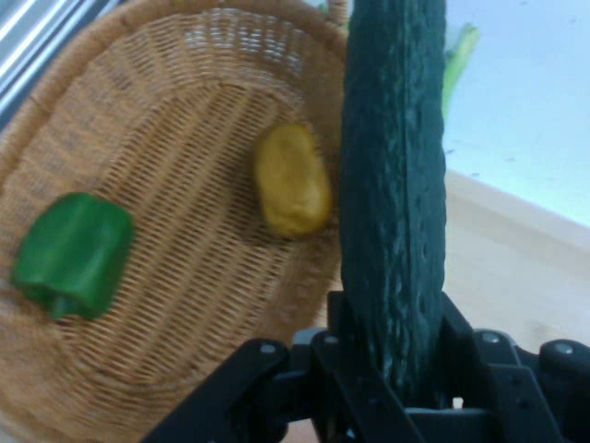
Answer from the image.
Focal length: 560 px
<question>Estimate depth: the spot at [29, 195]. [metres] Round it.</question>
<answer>0.42 metres</answer>
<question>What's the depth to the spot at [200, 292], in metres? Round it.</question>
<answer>0.43 metres</answer>
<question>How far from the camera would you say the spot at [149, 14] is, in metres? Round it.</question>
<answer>0.44 metres</answer>
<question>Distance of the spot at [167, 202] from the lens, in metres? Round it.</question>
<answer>0.45 metres</answer>
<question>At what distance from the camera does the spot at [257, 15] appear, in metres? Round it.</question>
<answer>0.45 metres</answer>
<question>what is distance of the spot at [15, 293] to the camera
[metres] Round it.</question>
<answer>0.41 metres</answer>
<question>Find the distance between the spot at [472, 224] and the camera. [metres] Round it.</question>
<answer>0.46 metres</answer>
